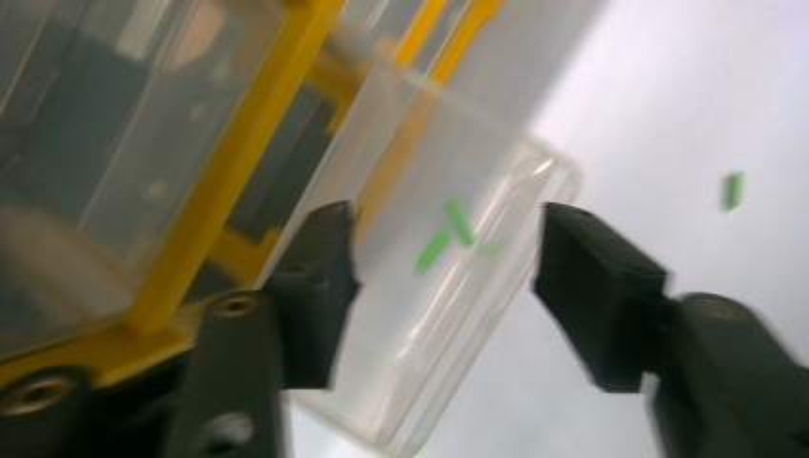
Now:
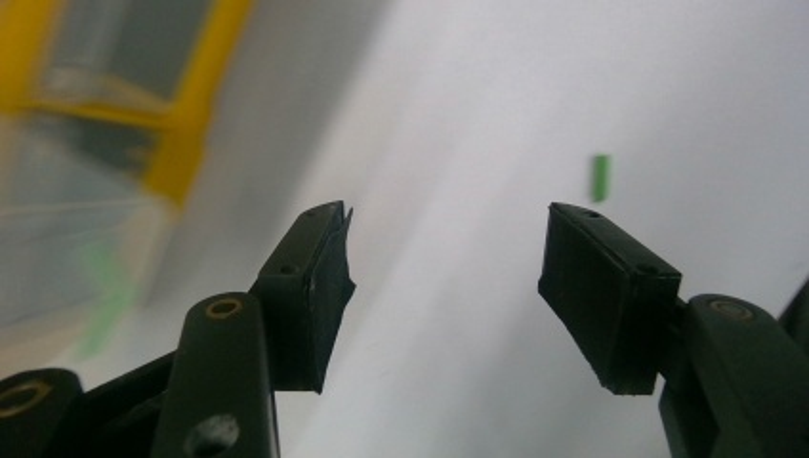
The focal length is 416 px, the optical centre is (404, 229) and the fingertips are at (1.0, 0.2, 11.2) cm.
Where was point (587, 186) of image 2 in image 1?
[721, 196]
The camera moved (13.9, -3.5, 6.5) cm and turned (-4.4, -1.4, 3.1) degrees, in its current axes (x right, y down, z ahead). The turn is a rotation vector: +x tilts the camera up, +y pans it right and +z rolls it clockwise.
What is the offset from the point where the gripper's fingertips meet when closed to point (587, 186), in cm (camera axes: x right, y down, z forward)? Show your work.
In image 1: (721, 196)
Lens distortion: small
Corrected for the turn = (721, 196) rotated by (4.4, 1.4, -3.1) degrees = (738, 145)
Shift in x = 738 - 587 = 151 px
Pixels from centre = 738 - 404 = 334 px
Depth = (focal length * move right - pixels from centre * move ahead) / shift = (416 * 13.9 - 334 * 6.5) / 151 = (5782.4 - 2171) / 151 = 3611.4 / 151 = 23.9 cm
Right of the camera = (x - centre x) * depth / focal length = (587 - 404) * 23.9 / 416 = 10.5 cm
Down from the camera = (y - centre y) * depth / focal length = (186 - 229) * 23.9 / 416 = -2.5 cm
From the fingertips = (right, down, depth) - fingertips = (10.5, -2.5, 23.9) - (1.0, 0.2, 11.2) = (9.5, -2.7, 12.7) cm
Would the fingertips close on that exact spot? no
